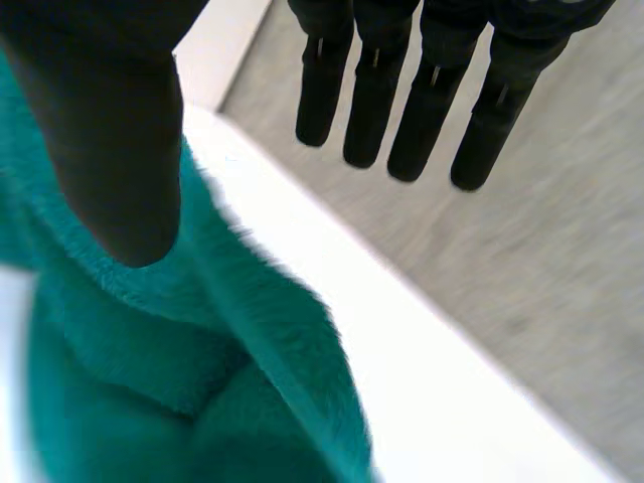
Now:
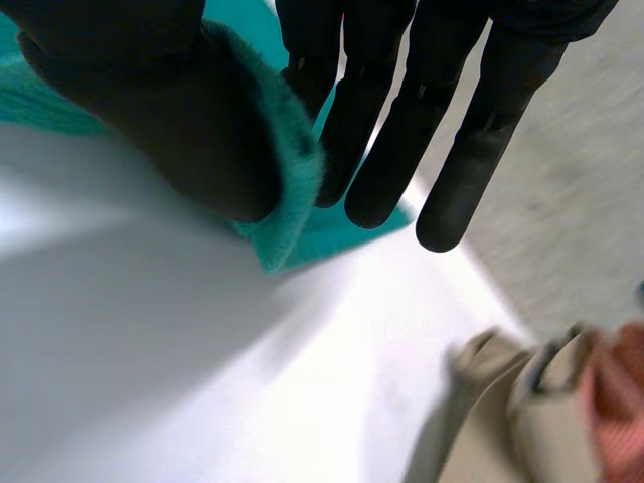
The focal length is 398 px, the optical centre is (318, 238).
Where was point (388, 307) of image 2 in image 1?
out of view
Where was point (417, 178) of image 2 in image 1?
[519, 398]
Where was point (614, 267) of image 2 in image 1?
out of view
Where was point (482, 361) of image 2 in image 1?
out of view
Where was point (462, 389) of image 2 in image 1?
out of view
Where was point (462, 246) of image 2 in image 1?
[591, 468]
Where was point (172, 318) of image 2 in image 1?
out of view
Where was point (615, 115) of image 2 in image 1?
out of view
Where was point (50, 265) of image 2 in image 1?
out of view
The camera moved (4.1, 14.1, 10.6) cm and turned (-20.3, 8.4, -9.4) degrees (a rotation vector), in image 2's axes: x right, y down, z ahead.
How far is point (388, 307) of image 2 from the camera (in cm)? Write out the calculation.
Match in image 1: out of view, so can't triangulate
Depth ≈ 29.7 cm
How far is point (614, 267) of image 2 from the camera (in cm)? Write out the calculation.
Match in image 1: out of view, so can't triangulate
Depth ≈ 50.4 cm
